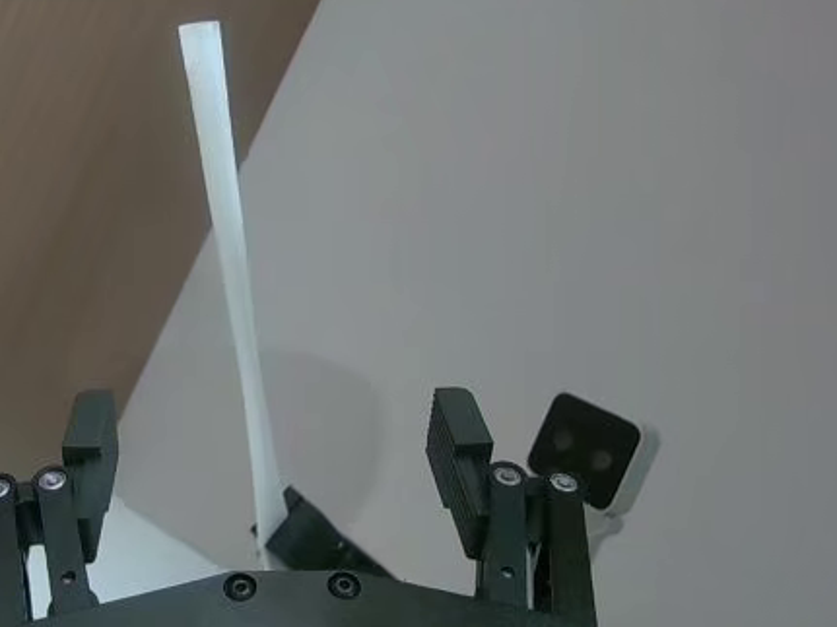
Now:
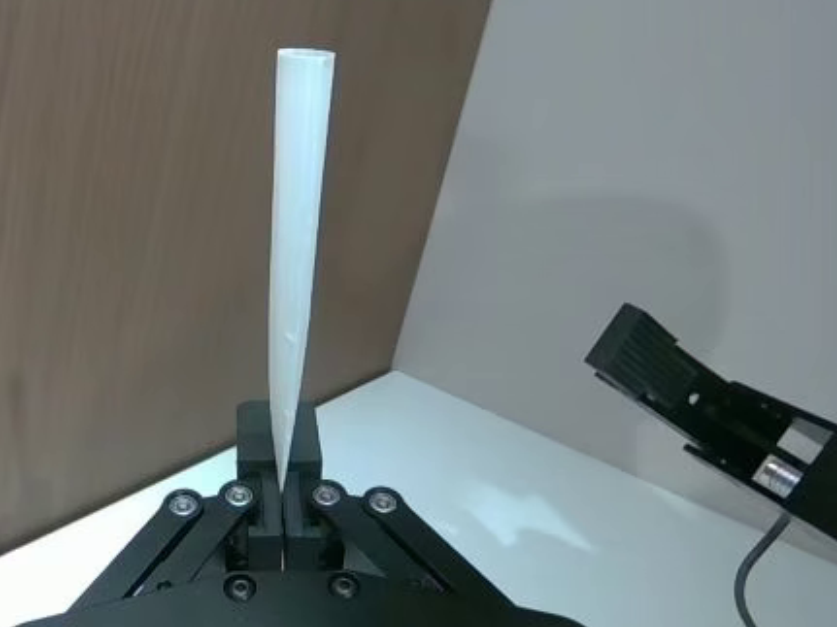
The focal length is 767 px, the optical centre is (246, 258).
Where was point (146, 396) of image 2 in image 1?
out of view
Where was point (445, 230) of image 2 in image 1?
[163, 359]
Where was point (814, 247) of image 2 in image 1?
hidden
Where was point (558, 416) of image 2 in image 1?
[232, 547]
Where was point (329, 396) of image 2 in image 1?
hidden
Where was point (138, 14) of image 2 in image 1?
out of view
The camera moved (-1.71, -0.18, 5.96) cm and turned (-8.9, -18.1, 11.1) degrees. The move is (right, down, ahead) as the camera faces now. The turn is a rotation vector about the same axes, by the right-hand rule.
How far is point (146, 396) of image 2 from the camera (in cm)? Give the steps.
Match in image 1: out of view, so can't triangulate
Depth by eye ≈ 51.4 cm
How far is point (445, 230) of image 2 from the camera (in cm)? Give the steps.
Match in image 1: (163, 359)
Lens distortion: small
Without the rotation = (163, 359) rotated by (8.9, 18.1, -11.1) degrees = (416, 230)
Disparity in x = 416 - 445 = -29 px
Pixels from centre = 416 - 246 = 170 px
Depth = (focal length * move right - pixels from centre * move ahead) / disparity = (767 * (-1.71) - 170 * 5.96) / (-29) = (-1311.57 - 1013.2) / (-29) = -2324.77 / (-29) = 80.2 cm
